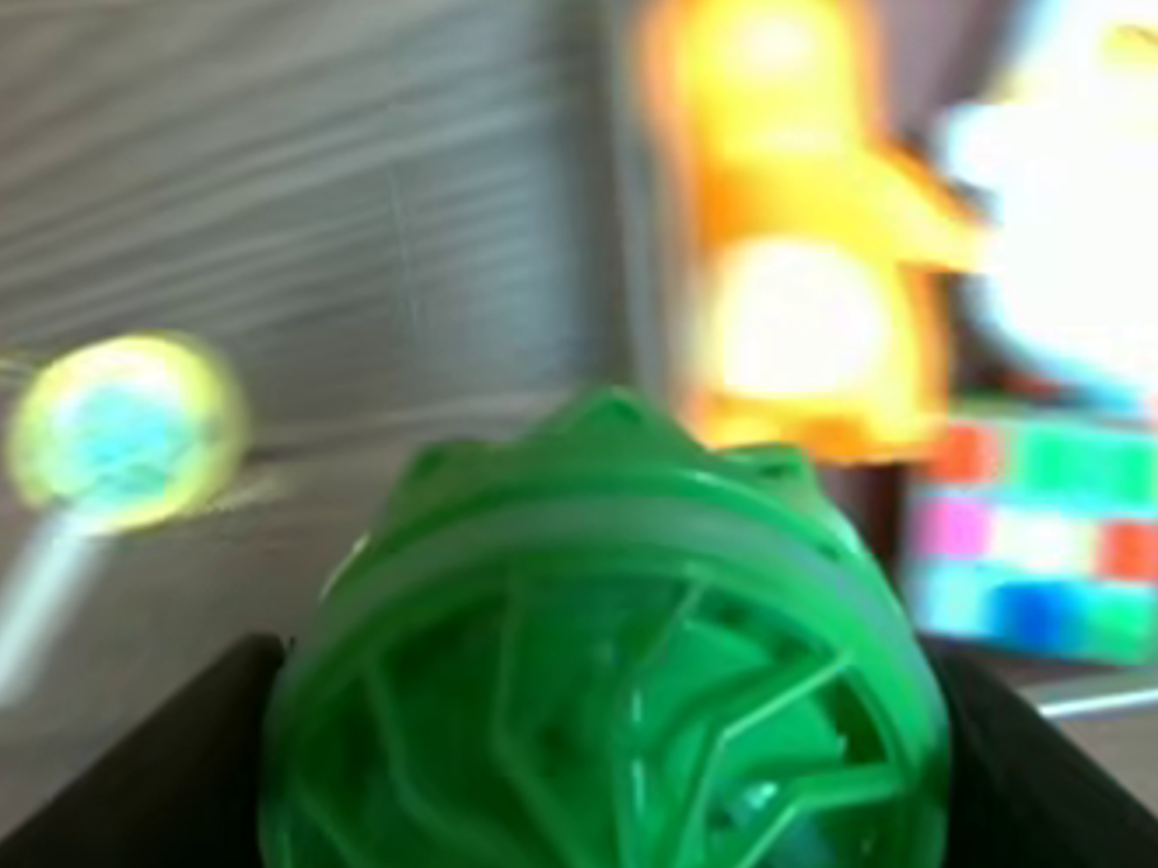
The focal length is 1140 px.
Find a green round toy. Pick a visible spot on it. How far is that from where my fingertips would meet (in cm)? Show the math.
Where the fingertips would meet: at (607, 693), depth ≈ 9.5 cm
Green round toy: at (606, 726), depth ≈ 7.4 cm
Ahead = object depth − fingertip depth = 7.4 − 9.5 = -2.1 cm
Right of the fingertips ≈ 0.0 cm
Down from the fingertips ≈ -0.5 cm
Distance = √(ahead² + right² + down²) = √((-2.1)² + 0.0² + (-0.5)²) = 2.2 cm
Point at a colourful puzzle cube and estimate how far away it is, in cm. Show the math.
Location: (1044, 551)
Opposite edges: (1034, 651), (1061, 411)
Apparent size = √((1061 − 1034)² + (651 − 411)²) = 242 px
True size ≈ 5.8 cm
Distance = focal length × true size ÷ apparent size = 1140 × 5.8 ÷ 242 = 27.3 cm
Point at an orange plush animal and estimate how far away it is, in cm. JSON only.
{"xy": [827, 222], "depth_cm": 27.0}
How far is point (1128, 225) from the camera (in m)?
0.278
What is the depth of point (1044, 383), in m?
0.300
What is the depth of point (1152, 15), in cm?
30.0
